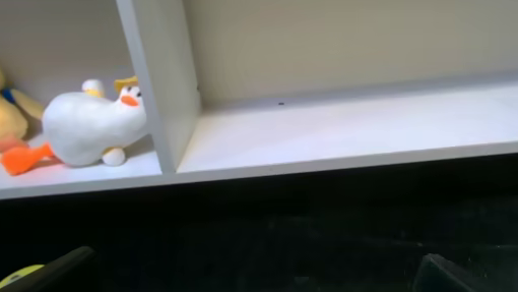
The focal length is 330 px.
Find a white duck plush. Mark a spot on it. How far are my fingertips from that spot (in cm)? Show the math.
Where the fingertips would meet: at (259, 256), depth ≈ 9.9 cm
White duck plush: at (93, 125), depth ≈ 32.4 cm
Ahead = object depth − fingertip depth = 32.4 − 9.9 = 22.5 cm
Right of the fingertips ≈ -16.1 cm
Down from the fingertips ≈ -5.8 cm
Straight-line distance = √(ahead² + right² + down²) = √(22.5² + (-16.1)² + (-5.8)²) = 28.3 cm
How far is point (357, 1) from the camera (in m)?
0.423
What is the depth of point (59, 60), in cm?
43.2
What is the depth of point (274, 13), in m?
0.428
